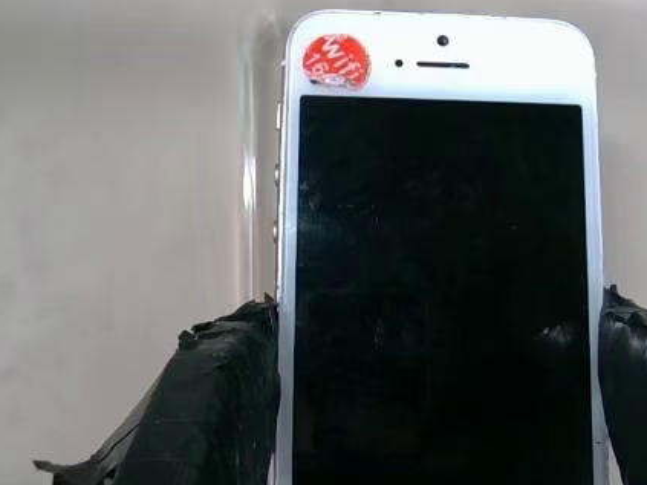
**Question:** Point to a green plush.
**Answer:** Can't see any green plush.

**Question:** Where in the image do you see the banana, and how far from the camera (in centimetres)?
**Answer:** Can't see any banana.

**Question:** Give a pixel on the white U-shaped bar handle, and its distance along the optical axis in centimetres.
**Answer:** Not in frame.

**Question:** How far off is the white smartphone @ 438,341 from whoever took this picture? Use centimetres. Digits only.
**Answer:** 9.6

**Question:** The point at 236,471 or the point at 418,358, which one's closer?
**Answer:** point at 236,471

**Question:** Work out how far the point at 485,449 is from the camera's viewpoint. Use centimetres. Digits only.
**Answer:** 9.2

